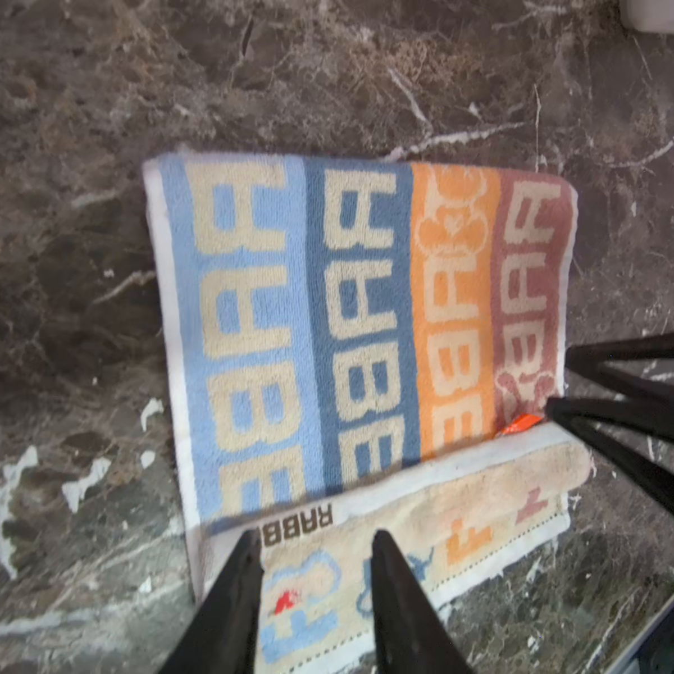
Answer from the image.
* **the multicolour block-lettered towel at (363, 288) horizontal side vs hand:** Right.
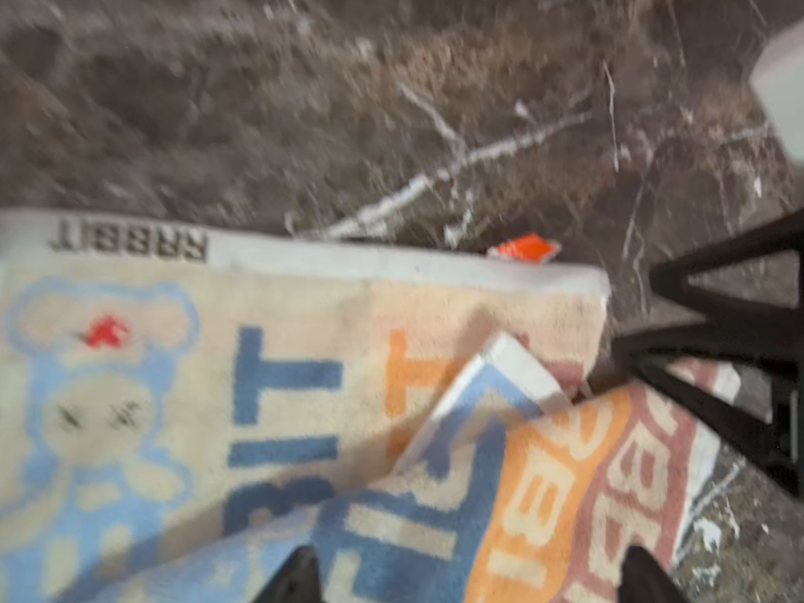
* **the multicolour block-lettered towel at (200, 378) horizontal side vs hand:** Left.
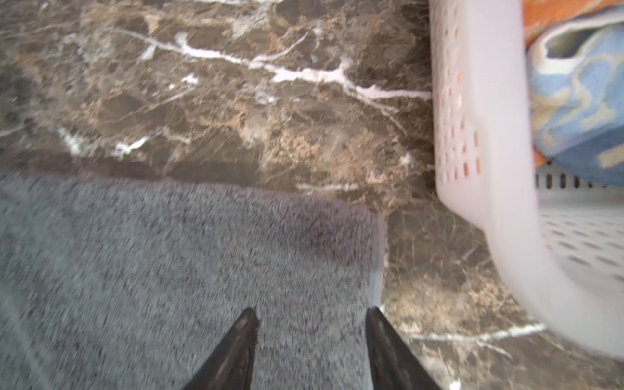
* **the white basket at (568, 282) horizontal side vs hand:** Right.
